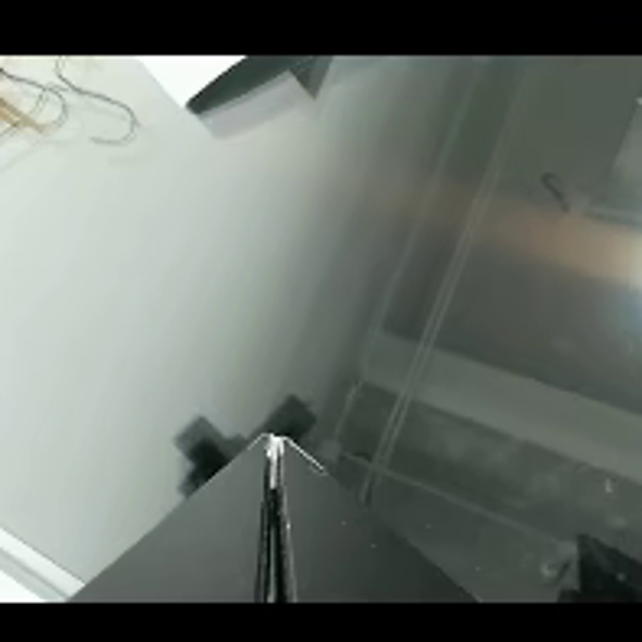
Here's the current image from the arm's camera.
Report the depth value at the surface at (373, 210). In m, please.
0.508 meters.

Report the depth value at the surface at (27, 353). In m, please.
0.592 meters.

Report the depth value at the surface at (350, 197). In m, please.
0.518 meters.

